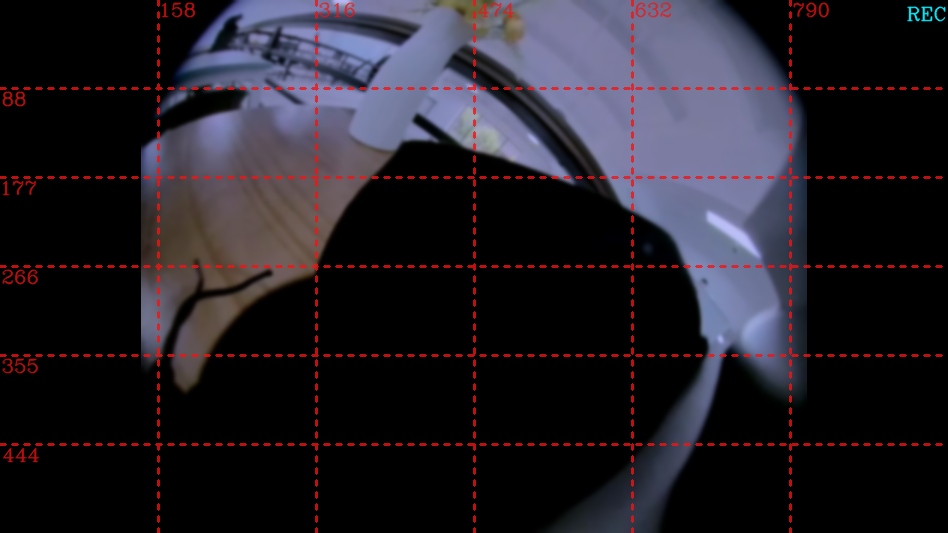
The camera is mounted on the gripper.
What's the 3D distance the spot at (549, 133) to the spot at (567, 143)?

about 5.1 cm

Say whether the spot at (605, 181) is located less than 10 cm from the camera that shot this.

no

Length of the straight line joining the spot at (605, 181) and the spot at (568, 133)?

about 17.4 cm

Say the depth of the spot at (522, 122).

about 30.9 cm

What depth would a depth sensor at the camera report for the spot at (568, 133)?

about 29.4 cm

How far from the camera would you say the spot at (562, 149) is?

about 32.3 cm

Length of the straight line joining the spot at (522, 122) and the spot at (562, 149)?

about 12.4 cm

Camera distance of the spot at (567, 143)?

about 30.7 cm

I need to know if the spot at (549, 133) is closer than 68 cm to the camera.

yes

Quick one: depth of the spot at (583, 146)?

about 30.8 cm

